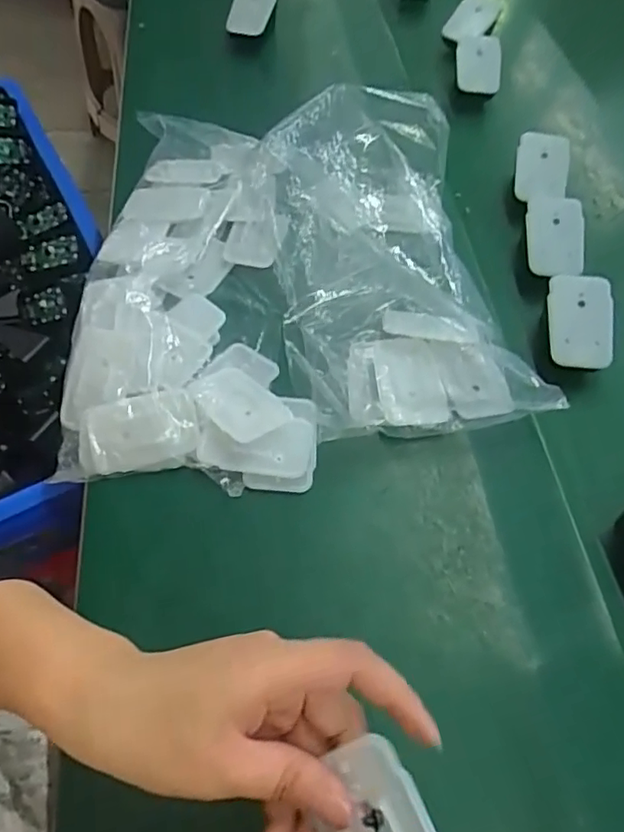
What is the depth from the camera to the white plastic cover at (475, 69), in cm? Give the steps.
Opposite edges: (478, 36), (478, 94)
Actual size across the line of sight ≈ 5.6 cm
Size in pixels = 94 − 36 = 58 px
Focal length ≈ 590 px
Distance = focal length × actual size ÷ size in pixels = 590 × 5.6 ÷ 58 = 57.0 cm
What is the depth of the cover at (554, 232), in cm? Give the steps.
Opposite edges: (551, 197), (551, 277)
Actual size across the line of sight ≈ 6.2 cm
Size in pixels = 277 − 197 = 80 px
Distance = focal length × actual size ÷ size in pixels = 590 × 6.2 ÷ 80 = 45.7 cm
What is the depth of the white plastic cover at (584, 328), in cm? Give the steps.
Opposite edges: (581, 275), (581, 369)
Actual size across the line of sight ≈ 6.5 cm
Size in pixels = 369 − 275 = 94 px
Distance = focal length × actual size ÷ size in pixels = 590 × 6.5 ÷ 94 = 40.8 cm
